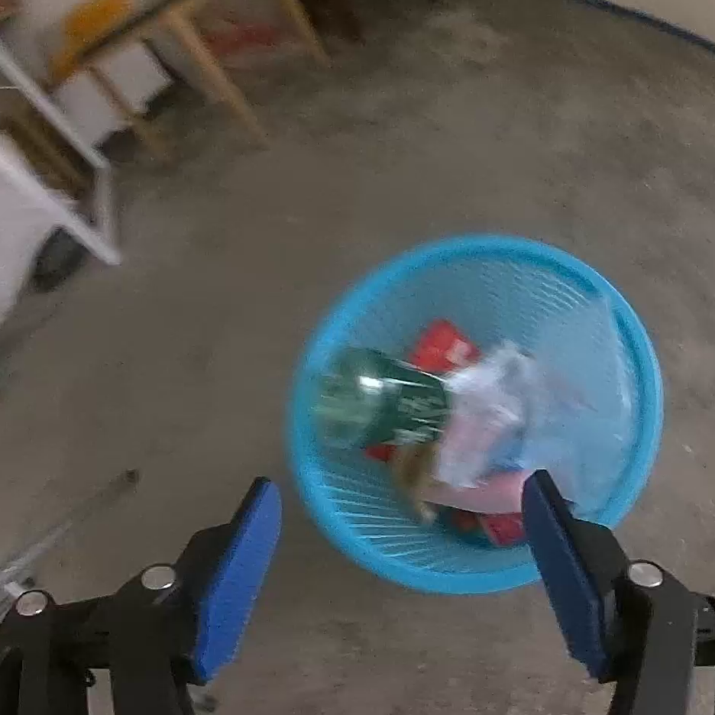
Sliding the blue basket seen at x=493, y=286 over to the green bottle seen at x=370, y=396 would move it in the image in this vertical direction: down.
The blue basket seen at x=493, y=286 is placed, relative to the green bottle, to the right in this shot.
